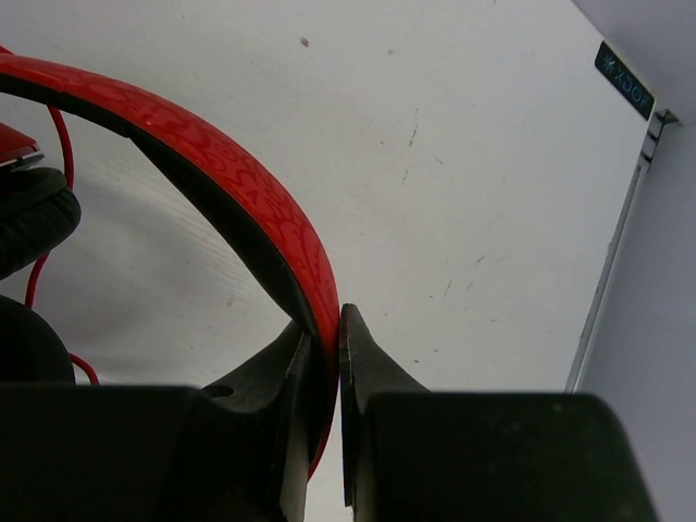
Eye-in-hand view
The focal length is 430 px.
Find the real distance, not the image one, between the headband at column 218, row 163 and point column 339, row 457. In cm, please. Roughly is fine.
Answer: About 30 cm apart.
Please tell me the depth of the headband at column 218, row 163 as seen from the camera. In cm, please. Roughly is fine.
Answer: It's roughly 10 cm from the lens.
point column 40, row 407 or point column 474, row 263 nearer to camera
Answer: It's point column 40, row 407.
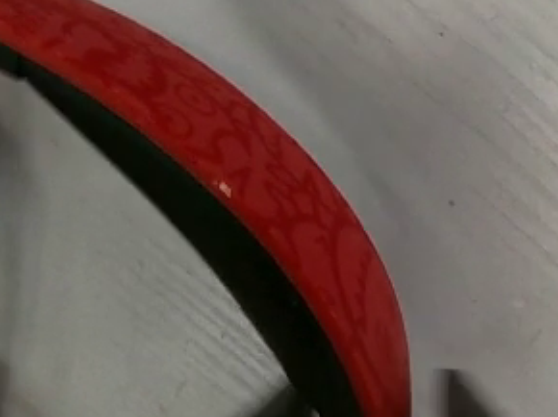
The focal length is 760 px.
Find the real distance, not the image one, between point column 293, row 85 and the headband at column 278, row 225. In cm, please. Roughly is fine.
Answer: About 7 cm apart.
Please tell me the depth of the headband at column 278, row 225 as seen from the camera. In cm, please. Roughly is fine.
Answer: It's roughly 11 cm from the lens.
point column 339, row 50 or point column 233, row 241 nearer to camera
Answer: It's point column 233, row 241.
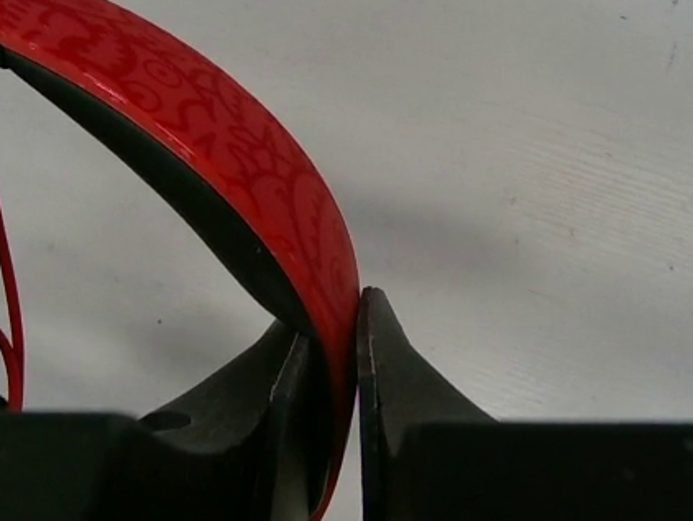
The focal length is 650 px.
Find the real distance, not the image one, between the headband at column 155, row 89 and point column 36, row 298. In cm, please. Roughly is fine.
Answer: About 45 cm apart.
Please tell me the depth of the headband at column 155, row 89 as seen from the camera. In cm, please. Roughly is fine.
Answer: It's roughly 10 cm from the lens.
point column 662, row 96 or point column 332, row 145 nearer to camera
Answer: It's point column 662, row 96.
